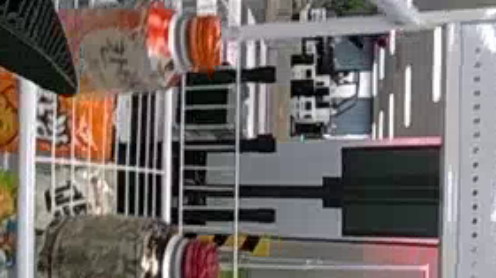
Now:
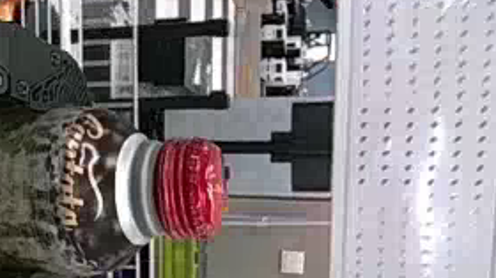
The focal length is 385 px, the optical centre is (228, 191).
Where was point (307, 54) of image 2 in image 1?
[336, 91]
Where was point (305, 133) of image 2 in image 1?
[356, 180]
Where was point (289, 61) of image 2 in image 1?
[318, 98]
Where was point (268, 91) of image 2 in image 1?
[297, 128]
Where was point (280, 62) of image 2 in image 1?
[310, 100]
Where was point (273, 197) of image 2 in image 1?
[322, 240]
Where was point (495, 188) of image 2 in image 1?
out of view
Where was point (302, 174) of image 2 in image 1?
[353, 219]
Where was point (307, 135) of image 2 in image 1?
[358, 181]
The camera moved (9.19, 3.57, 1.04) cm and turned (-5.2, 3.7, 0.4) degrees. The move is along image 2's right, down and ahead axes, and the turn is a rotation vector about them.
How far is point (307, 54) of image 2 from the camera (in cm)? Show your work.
Same point in image 1: (336, 91)
Lens distortion: small
Without the rotation = (336, 91) rotated by (5.2, -3.7, -0.4) degrees = (311, 54)
Parallax in x = 311 - 307 = 4 px, too small to triangulate
Depth by eye ≈ 811.4 cm
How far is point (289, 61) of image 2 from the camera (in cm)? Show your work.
Same point in image 1: (318, 98)
Lens distortion: small
Without the rotation = (318, 98) rotated by (5.2, -3.7, -0.4) degrees = (293, 61)
Parallax in x = 293 - 289 = 4 px, too small to triangulate
Depth by eye ≈ 819.0 cm
